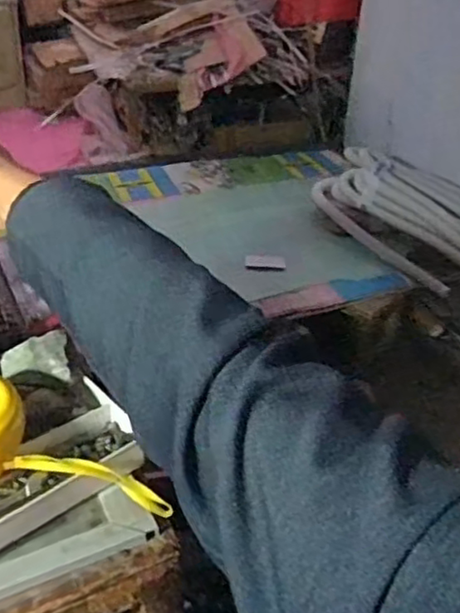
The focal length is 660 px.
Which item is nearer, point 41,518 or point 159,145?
point 41,518

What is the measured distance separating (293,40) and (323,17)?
0.423 ft

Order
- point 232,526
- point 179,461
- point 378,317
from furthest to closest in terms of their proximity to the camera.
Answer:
point 378,317
point 179,461
point 232,526

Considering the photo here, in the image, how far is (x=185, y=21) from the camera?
2.11 metres

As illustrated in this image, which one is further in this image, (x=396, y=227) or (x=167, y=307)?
(x=396, y=227)

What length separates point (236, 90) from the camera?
2110mm

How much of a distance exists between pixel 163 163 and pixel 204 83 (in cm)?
28.5

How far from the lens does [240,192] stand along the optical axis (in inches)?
69.20

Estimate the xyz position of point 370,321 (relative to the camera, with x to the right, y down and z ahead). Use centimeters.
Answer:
(32.6, 3.2, 152.7)

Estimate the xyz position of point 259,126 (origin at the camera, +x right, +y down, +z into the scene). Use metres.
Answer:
(0.098, -0.596, 2.140)

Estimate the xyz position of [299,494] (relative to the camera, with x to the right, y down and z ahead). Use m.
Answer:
(0.030, 0.080, 0.289)

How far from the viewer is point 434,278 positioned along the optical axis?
1682mm

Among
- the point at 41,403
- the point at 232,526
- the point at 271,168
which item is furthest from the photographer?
the point at 271,168

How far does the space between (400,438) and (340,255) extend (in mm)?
1513

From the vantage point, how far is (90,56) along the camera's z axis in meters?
2.24

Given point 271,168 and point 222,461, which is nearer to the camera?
point 222,461

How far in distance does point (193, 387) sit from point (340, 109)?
81.51 inches

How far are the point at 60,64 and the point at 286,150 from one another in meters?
0.94

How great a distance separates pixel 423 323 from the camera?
1785 mm

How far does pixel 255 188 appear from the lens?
1756 millimetres

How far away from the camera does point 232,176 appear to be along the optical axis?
2066mm

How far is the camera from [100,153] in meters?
2.09

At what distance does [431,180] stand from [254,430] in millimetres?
1585
